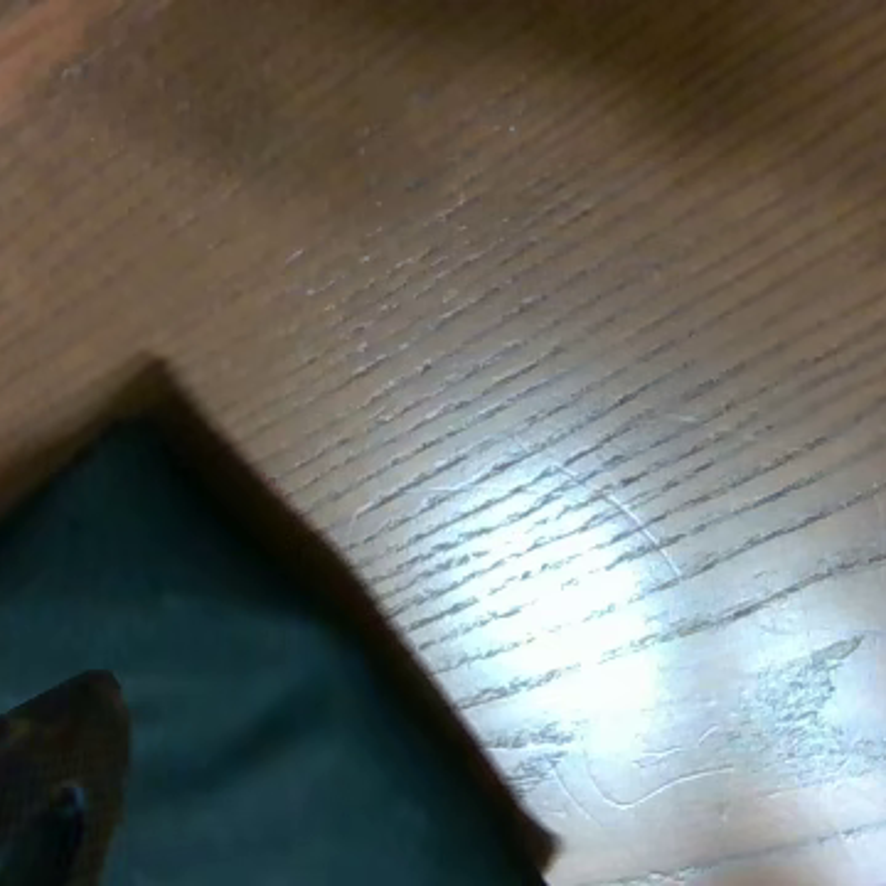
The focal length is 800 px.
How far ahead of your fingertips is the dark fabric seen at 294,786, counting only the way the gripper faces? around 0.080 metres
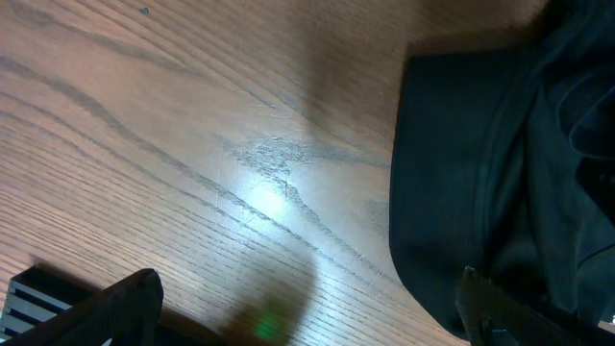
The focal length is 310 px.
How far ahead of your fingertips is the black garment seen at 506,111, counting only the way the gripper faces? around 0.135 metres
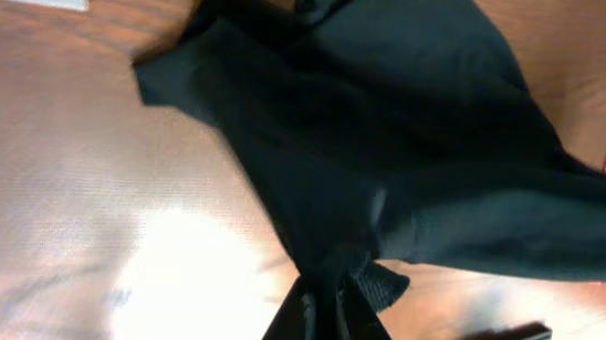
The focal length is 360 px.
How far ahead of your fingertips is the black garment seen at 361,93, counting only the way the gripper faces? around 0.301 metres
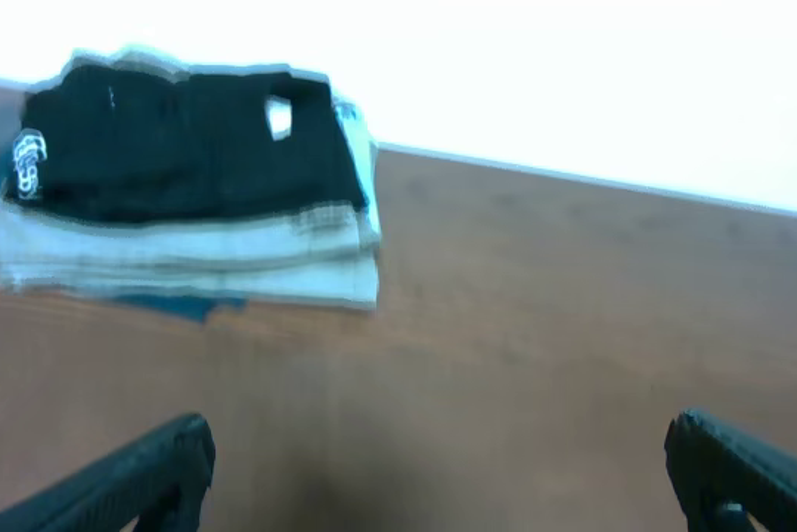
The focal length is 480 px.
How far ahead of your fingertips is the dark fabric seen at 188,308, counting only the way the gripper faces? around 0.232 metres
